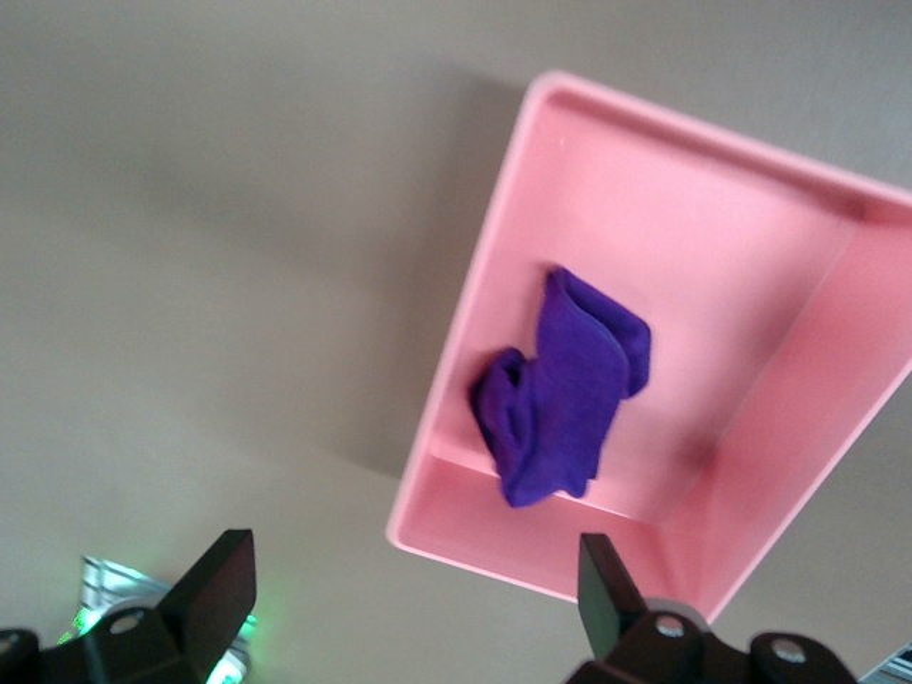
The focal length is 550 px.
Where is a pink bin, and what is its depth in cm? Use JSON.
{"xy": [761, 260], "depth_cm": 37.8}
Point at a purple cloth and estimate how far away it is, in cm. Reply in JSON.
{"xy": [543, 409], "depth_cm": 39.0}
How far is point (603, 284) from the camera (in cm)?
39.8
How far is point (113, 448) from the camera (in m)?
0.528
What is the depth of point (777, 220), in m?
0.365
